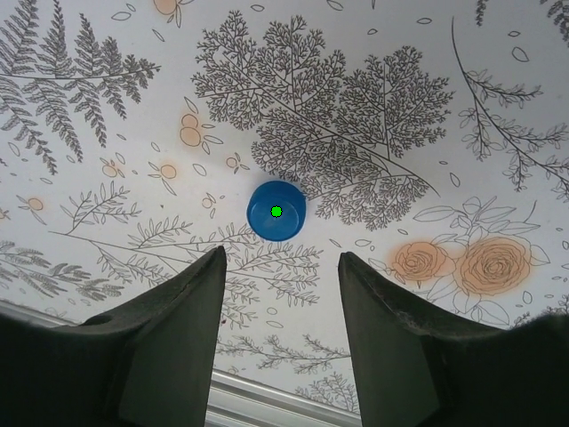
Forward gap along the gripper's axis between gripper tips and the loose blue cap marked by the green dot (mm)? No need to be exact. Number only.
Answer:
32
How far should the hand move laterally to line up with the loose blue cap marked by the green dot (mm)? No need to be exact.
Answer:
3 left
